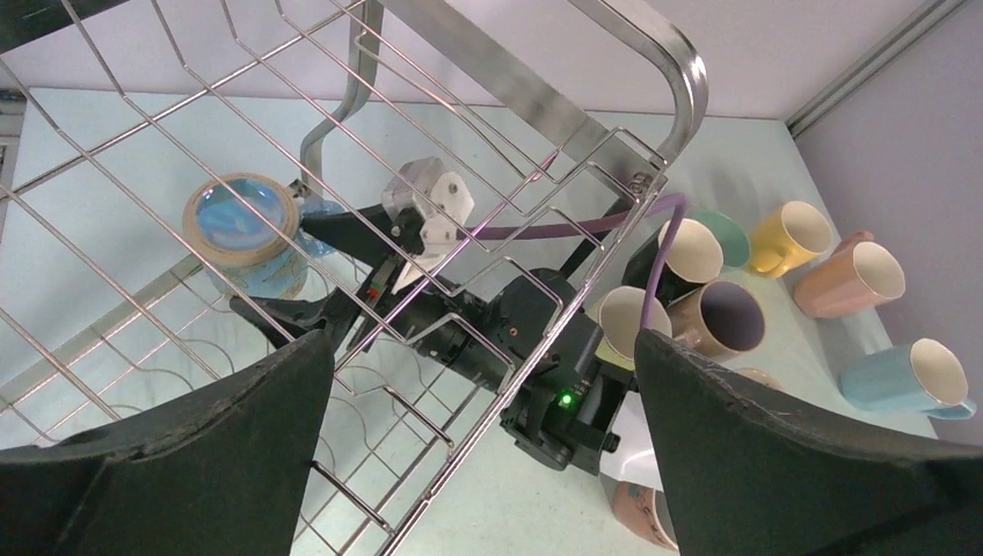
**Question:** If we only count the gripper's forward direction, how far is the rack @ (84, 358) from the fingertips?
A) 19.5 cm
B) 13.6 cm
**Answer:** B

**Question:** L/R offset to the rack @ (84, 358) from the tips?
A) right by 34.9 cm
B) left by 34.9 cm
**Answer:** B

